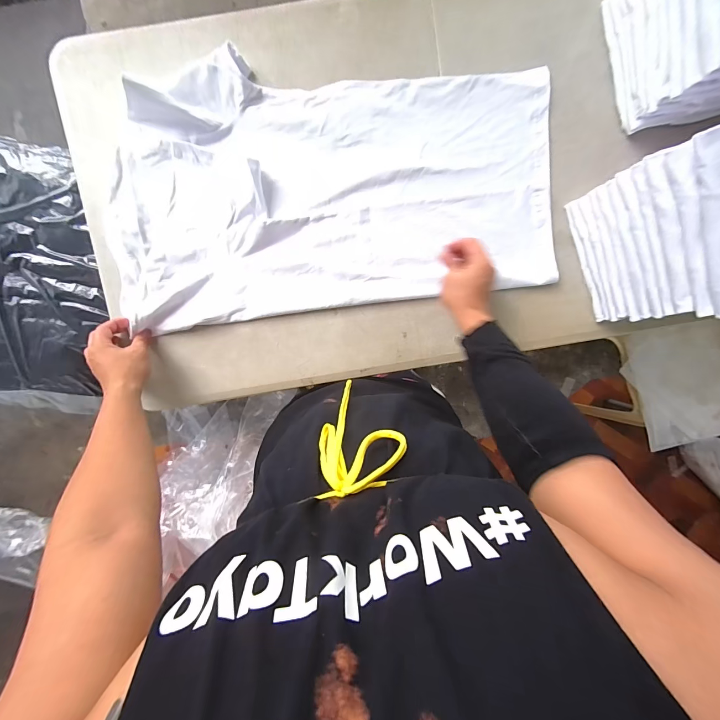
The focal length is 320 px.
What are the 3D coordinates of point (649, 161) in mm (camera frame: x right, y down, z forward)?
(356, -244, 394)

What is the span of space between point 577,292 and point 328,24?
0.590m

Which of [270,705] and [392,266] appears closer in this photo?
[270,705]

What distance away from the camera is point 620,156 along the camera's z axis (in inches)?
20.93

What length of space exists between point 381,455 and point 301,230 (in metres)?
0.406

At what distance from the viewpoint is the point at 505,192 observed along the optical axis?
0.531 m

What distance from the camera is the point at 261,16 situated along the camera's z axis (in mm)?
499

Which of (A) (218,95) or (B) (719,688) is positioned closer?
(B) (719,688)

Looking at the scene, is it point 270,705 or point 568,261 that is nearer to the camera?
point 270,705

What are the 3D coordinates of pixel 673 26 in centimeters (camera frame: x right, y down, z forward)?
(41.0, -43.7, 42.0)

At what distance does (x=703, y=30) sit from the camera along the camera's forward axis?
0.389 meters

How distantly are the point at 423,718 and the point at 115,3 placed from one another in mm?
2043

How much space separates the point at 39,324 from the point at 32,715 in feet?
2.476

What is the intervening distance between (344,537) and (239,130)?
0.605m

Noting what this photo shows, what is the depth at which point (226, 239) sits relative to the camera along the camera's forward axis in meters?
0.534

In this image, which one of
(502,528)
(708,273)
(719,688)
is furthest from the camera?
(708,273)

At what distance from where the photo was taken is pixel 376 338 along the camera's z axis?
0.558 meters

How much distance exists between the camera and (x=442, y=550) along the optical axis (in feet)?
0.583

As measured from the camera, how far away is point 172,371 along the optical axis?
0.563 meters

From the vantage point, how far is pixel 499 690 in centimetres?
12.3

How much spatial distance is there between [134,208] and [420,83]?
1.661 ft

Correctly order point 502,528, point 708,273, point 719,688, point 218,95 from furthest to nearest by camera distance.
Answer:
point 218,95
point 708,273
point 502,528
point 719,688

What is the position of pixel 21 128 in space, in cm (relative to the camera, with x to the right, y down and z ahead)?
(-136.1, -93.4, 129.2)
